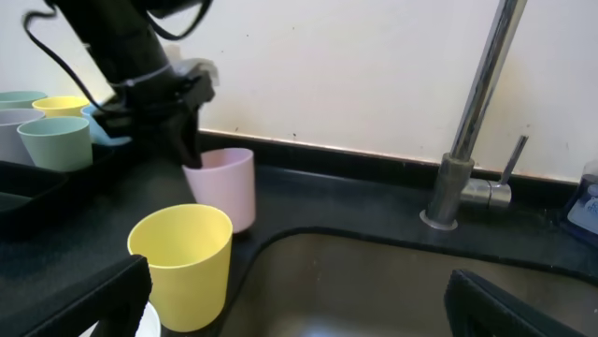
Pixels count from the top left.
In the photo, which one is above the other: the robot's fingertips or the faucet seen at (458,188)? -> The faucet seen at (458,188).
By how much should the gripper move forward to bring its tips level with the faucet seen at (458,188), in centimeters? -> 26.4
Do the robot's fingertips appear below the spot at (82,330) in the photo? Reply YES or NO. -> NO.
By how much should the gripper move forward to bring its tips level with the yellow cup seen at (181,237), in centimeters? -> 14.3
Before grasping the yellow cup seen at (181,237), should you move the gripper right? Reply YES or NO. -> NO.
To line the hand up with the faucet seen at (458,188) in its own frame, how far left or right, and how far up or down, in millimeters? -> right by 199, then down by 126
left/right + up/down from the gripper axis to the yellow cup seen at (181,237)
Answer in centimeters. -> left by 10.8, then down by 10.7
